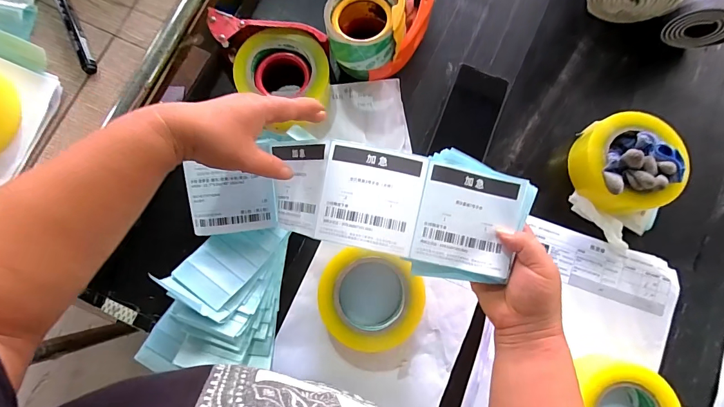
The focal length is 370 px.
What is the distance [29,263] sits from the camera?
24.1 cm

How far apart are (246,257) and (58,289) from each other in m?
0.198

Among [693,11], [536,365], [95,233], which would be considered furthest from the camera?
[693,11]

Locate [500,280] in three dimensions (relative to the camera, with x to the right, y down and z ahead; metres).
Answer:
(0.137, 0.076, 0.367)

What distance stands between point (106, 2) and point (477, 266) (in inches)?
22.02

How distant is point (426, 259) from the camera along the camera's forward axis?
36.8 cm

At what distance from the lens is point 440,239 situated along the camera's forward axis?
0.368m

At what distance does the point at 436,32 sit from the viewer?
0.532 metres

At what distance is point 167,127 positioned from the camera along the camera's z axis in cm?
29.2

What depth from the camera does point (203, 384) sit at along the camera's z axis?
227 mm

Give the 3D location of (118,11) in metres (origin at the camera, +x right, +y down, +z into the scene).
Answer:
(-0.314, -0.247, 0.477)

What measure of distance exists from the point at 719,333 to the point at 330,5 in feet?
2.088

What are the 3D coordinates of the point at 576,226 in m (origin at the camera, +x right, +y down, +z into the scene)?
(0.288, 0.031, 0.497)

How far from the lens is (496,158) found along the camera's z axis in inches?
19.67

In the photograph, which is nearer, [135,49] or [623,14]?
[135,49]

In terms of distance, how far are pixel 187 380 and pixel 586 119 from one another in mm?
561

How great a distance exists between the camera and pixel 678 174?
0.438 meters

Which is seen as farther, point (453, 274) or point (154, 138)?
point (453, 274)

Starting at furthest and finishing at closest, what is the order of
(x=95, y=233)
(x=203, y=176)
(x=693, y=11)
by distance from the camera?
(x=693, y=11) > (x=203, y=176) > (x=95, y=233)

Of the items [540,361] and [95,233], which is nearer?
[95,233]

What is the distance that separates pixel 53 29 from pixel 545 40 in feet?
2.140

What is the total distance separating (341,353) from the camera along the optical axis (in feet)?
1.447

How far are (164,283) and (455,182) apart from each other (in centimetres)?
33.1
